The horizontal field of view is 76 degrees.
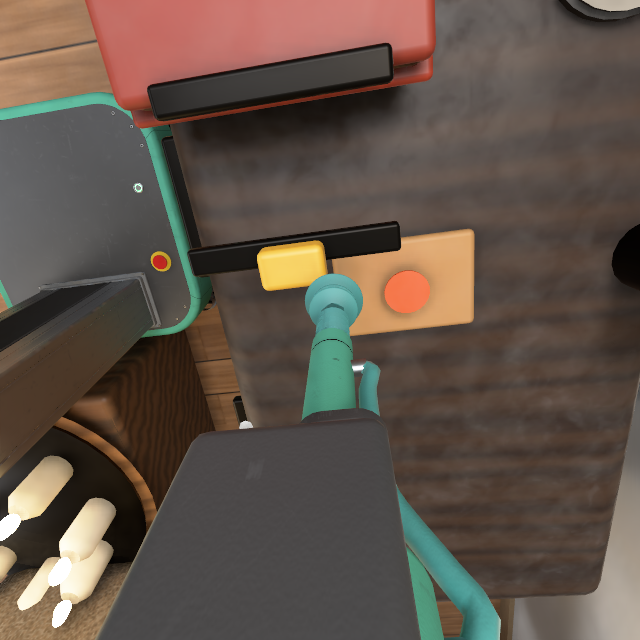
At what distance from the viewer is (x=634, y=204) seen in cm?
38.4

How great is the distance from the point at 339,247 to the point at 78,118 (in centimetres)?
83.1

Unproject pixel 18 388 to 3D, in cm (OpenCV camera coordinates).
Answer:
(-43.4, 9.9, 58.7)

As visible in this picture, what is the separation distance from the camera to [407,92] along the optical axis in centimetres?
35.4

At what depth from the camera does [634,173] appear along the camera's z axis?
0.37 metres

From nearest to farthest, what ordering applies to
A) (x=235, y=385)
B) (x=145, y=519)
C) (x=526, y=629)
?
(x=145, y=519) → (x=235, y=385) → (x=526, y=629)

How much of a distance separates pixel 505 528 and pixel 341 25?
0.61 meters

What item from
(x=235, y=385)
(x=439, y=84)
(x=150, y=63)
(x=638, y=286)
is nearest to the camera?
(x=150, y=63)

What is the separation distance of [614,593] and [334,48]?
119.7 centimetres

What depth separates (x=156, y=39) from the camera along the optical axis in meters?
0.26

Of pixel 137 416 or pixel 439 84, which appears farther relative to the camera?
pixel 137 416

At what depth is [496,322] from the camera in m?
0.44

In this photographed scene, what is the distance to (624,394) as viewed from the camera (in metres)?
0.47

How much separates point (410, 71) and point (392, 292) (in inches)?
7.35

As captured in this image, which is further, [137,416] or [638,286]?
[137,416]

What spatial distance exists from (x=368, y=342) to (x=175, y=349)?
90.1cm

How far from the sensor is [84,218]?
3.003 ft

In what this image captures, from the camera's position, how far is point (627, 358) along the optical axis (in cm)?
44.8

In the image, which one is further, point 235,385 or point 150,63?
point 235,385

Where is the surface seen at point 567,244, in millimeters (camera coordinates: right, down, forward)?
(243, -74, 401)

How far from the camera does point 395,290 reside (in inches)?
15.75

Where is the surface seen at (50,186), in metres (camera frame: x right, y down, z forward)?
(-0.588, -0.291, 0.890)

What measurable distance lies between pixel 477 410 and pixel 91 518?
0.84 metres
